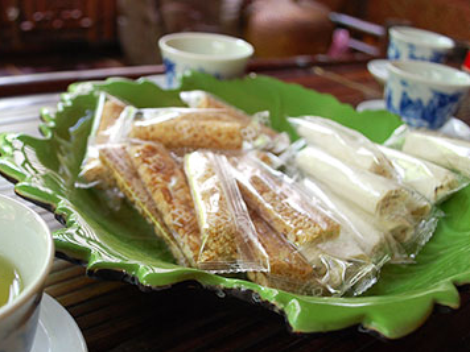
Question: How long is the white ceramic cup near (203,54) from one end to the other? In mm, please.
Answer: 71 millimeters

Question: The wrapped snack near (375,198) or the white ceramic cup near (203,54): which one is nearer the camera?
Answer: the wrapped snack

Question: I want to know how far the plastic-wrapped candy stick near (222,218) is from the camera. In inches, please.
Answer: 12.3 inches

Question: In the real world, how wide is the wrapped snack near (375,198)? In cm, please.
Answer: 2.2 centimeters

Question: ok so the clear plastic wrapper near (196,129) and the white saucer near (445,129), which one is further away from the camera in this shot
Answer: the white saucer

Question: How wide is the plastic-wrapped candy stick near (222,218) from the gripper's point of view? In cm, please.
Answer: 2.6 centimeters

